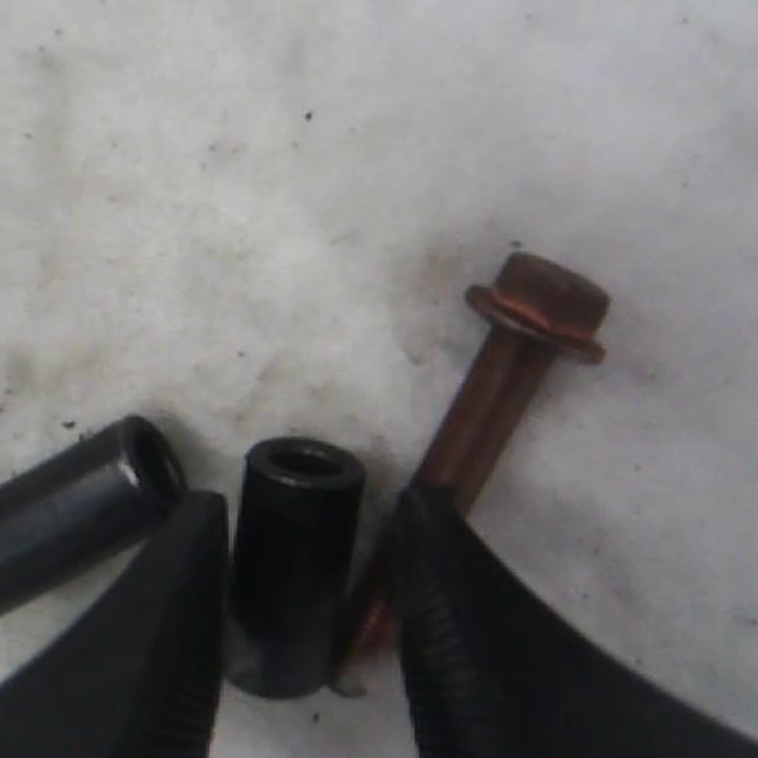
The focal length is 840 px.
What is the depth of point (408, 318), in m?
0.13
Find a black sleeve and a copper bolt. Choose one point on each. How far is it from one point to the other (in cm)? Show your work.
Black sleeve: at (294, 556), depth ≈ 11.4 cm
Copper bolt: at (513, 373), depth ≈ 11.7 cm
Gap across the image ≈ 3.9 cm
Depth gap = 11.7 - 11.4 = 0.3 cm
Distance = √(gap across the image² + depth gap²) = √(3.9² + 0.3²) = 3.9 cm
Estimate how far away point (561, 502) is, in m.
0.13
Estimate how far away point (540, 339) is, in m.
0.11
